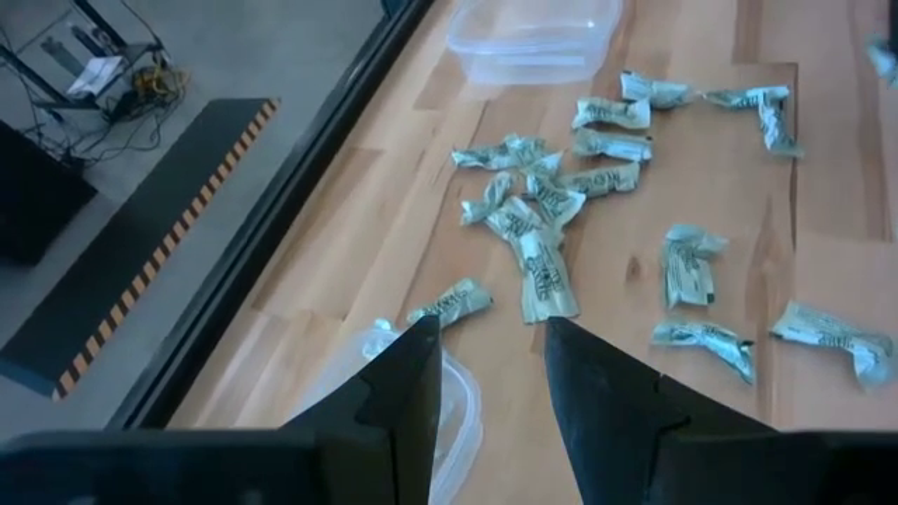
Q: In this wrist-camera image, is the green packet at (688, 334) closer to the camera than the squarish container at (503, 58) or farther from it?
A: closer
Q: In the camera view, which way is the green packet from the squarish container at (503, 58): left or right?
A: right
Q: To avoid the squarish container at (503, 58), does the gripper need to move down or up in the image?
A: down
